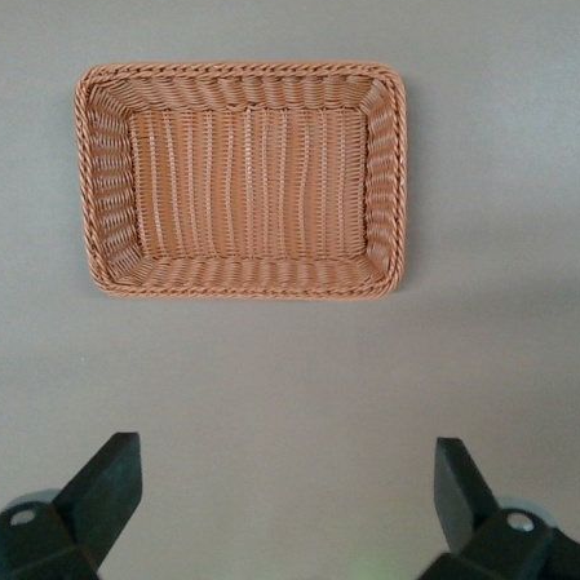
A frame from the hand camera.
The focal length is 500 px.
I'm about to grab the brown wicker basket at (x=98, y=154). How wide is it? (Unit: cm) It measures about 24.4 centimetres.
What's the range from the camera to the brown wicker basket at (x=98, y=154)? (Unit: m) It's 0.541 metres away.
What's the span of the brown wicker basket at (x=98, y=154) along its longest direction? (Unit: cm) I'd put the brown wicker basket at (x=98, y=154) at 34.5 centimetres.
